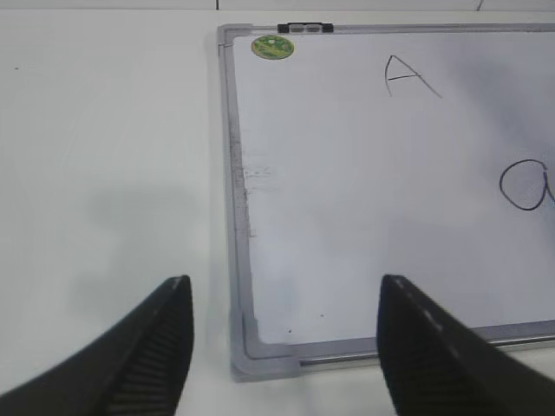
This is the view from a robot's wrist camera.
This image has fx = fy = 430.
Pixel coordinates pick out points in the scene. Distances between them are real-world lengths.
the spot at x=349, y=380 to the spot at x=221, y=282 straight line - 11.9 cm
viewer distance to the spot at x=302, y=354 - 30.2 cm
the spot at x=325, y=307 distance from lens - 32.7 cm
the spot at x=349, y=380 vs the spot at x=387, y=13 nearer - The spot at x=349, y=380
